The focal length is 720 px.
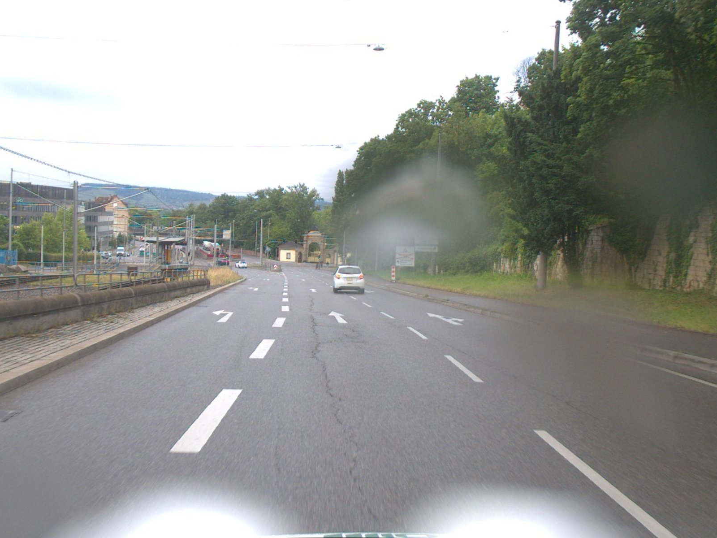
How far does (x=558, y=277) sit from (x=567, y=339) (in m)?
22.3

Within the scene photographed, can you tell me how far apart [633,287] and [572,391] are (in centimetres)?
1969

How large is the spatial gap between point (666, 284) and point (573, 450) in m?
23.1

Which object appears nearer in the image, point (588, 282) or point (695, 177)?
point (695, 177)

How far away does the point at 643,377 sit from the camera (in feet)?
33.6

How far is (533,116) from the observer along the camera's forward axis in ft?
101

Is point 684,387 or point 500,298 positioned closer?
point 684,387

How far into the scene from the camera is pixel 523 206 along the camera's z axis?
103ft

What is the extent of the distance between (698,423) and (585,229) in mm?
27988

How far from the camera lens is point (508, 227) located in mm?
49618

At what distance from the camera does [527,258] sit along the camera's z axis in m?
42.2

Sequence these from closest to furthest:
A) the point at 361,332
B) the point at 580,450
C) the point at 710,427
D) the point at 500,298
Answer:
the point at 580,450 → the point at 710,427 → the point at 361,332 → the point at 500,298

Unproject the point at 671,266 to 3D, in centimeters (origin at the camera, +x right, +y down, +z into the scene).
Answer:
(1145, -8, 2668)

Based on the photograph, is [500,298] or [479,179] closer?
[500,298]

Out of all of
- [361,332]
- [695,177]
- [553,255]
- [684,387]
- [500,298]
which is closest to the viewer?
[684,387]

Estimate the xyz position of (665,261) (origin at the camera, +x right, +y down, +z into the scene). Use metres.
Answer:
(11.43, -0.27, 27.18)

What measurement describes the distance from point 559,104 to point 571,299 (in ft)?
30.0

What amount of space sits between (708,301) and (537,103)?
483 inches

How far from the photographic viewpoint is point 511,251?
1788 inches

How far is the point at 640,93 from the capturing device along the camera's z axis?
85.3 ft

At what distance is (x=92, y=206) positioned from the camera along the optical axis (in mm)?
48447

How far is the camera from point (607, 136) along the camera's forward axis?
86.7 ft

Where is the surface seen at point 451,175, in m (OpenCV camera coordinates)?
(8.33, -8.02, 65.37)
